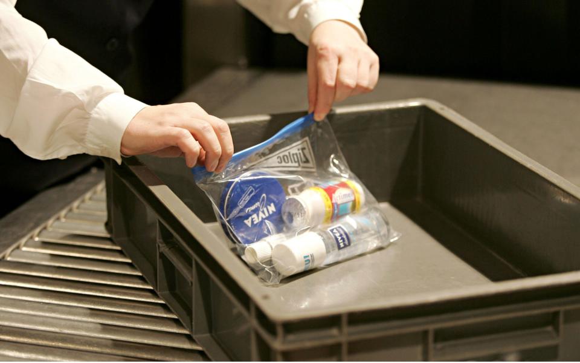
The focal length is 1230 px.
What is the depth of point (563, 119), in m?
1.89
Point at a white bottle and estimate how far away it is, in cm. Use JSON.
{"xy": [332, 242], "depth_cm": 132.9}
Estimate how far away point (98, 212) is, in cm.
151.4
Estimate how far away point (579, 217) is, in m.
1.26
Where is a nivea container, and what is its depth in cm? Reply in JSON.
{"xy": [252, 207], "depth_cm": 133.7}
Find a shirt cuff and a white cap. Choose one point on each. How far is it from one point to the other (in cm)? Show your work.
Shirt cuff: pixel (110, 124), depth ≈ 129.1 cm
White cap: pixel (299, 253), depth ≈ 129.2 cm
Gap across the image ≈ 24.0 cm
Depth gap = 129.2 − 129.1 = 0.1 cm
Distance = √(gap across the image² + depth gap²) = √(24.0² + 0.1²) = 24.0 cm
